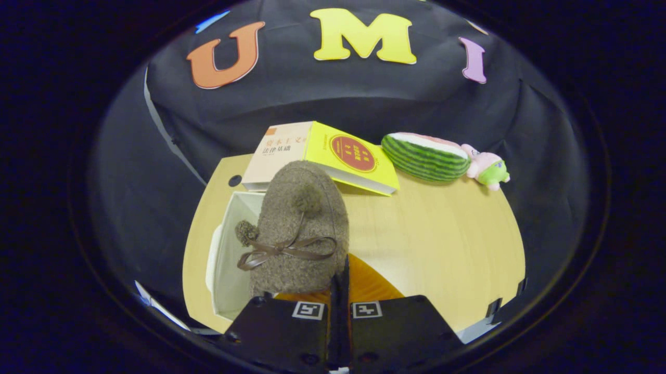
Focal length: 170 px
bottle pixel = No bottle visible.
less depth (the fuzzy brown-grey shoe vs the spot at pixel <412, 122>) = The fuzzy brown-grey shoe.
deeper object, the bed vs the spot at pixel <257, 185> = Not in this picture.
